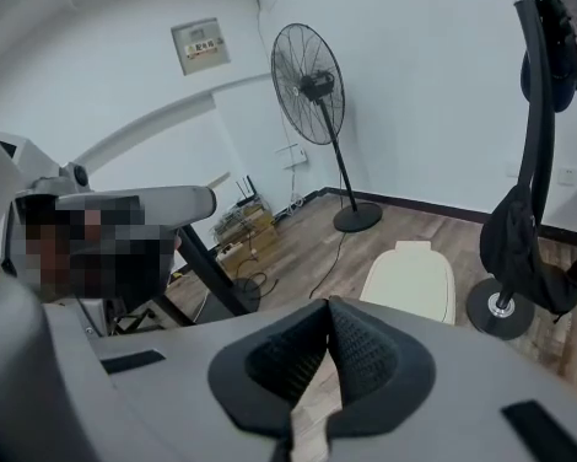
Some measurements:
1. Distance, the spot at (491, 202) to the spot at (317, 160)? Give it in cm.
174 centimeters
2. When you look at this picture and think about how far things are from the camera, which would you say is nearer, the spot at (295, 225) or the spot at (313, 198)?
The spot at (295, 225)
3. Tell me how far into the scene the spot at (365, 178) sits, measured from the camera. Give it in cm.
154 centimeters
